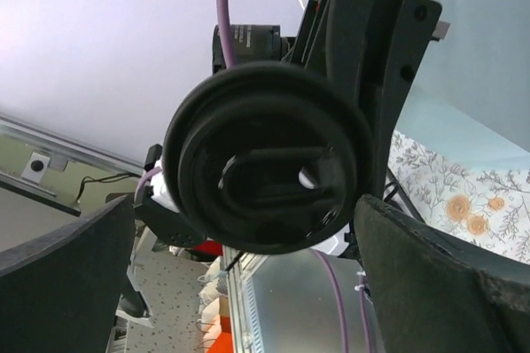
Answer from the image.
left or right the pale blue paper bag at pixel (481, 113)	Right
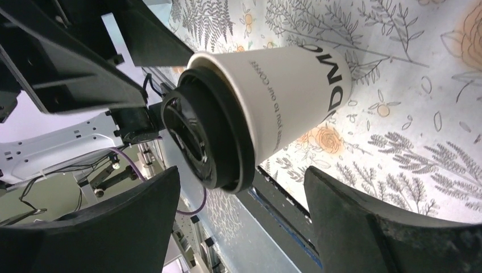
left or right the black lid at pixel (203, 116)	Left
